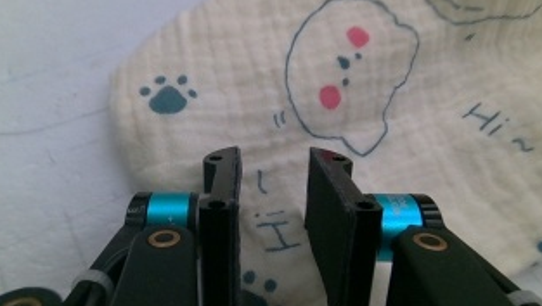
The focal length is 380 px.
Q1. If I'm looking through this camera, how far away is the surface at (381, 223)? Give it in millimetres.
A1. 74 mm.

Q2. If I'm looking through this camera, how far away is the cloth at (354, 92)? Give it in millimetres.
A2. 122 mm.

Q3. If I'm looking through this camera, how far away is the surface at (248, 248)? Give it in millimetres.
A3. 90 mm.

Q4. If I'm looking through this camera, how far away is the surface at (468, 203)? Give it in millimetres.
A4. 112 mm.

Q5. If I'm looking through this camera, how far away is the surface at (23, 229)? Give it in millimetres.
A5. 99 mm.

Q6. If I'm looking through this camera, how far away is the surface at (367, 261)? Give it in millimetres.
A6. 74 mm.

